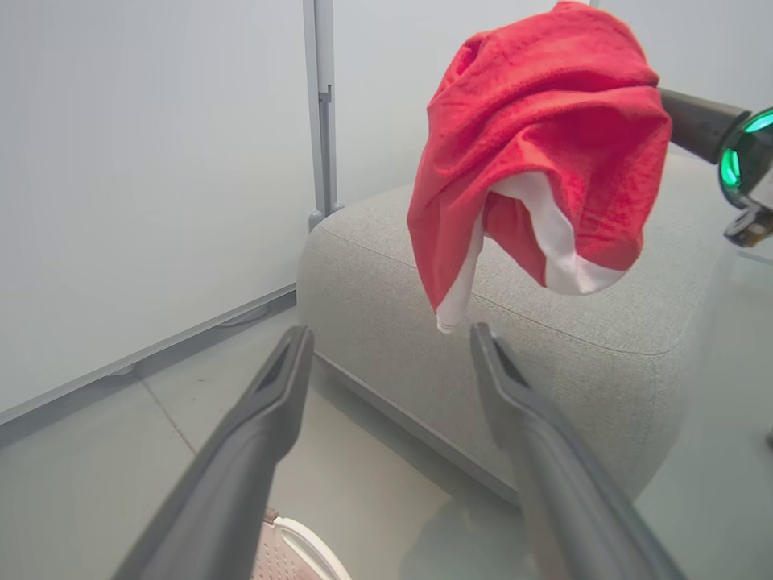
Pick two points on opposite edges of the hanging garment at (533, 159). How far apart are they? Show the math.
Real span: about 12.2 cm
Edges: (498, 28), (571, 294)
Apparent span = sqrt((571 - 498)^2 + (294 - 28)^2) = 276 px
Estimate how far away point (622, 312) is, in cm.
39.8
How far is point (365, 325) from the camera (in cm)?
55.7
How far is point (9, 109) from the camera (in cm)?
46.7
